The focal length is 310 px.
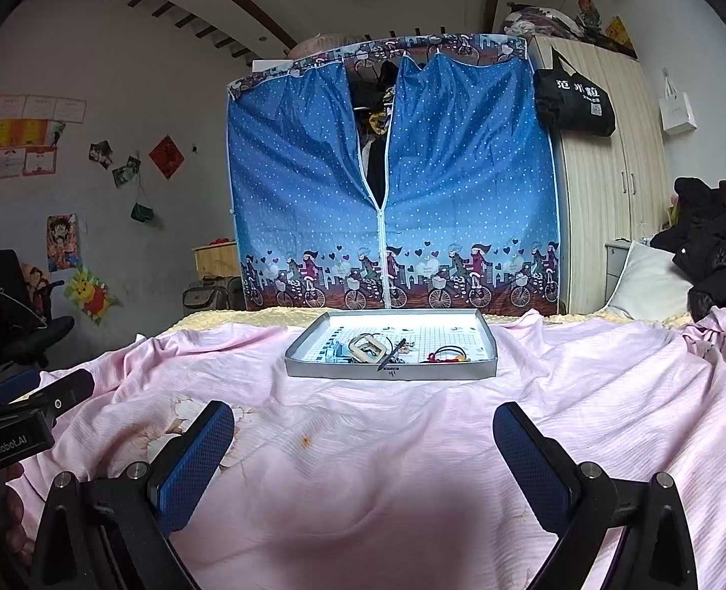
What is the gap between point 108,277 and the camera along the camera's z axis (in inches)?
65.50

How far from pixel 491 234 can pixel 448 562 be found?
1.191 meters

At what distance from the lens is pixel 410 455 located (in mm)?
273

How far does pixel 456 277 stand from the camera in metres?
1.231

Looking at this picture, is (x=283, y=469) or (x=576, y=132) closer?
(x=283, y=469)

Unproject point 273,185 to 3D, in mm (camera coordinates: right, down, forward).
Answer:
(-426, -526, 1380)

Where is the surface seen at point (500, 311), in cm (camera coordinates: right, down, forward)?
(58.8, 6.6, 123.1)

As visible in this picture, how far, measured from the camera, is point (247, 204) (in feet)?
4.711

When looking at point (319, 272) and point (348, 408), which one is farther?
point (319, 272)

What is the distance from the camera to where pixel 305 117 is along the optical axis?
4.114ft

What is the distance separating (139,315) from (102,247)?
2.020ft

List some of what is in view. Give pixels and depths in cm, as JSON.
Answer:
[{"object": "jewelry", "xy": [369, 350], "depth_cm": 48.2}, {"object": "flat gray tray", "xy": [318, 368], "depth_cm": 48.4}, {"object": "shallow grey tray", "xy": [391, 370], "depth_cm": 45.7}, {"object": "pink bedsheet", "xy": [419, 444], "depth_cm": 29.0}]

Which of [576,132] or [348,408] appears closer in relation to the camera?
[348,408]

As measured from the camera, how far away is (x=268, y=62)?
4.175 feet

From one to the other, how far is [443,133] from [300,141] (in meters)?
0.638

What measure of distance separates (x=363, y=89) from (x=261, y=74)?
0.576m

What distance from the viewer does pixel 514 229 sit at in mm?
1138

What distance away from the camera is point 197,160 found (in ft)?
8.291
